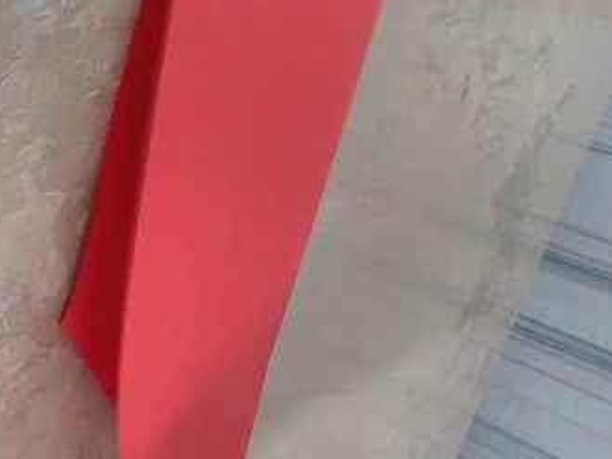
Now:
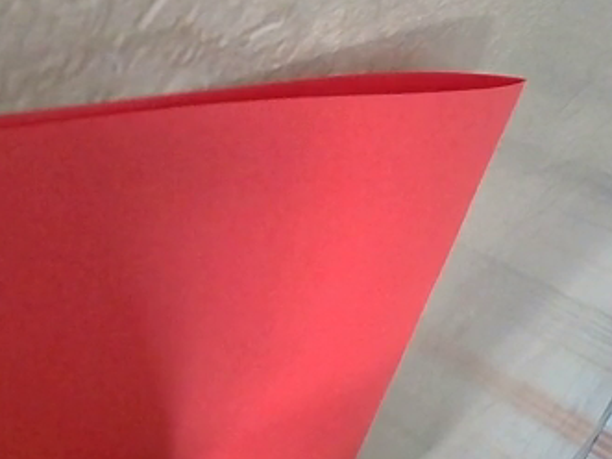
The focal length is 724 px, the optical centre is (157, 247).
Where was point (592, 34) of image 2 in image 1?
[377, 102]
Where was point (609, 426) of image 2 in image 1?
out of view
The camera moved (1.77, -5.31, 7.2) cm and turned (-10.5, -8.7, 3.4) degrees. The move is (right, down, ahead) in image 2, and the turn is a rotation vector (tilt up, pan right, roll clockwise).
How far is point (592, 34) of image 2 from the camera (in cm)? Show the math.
In image 1: (377, 102)
Lens distortion: too large to triangulate
Depth by eye ≈ 14.2 cm
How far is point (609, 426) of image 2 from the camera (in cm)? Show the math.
In image 1: out of view, so can't triangulate
Depth by eye ≈ 65.0 cm
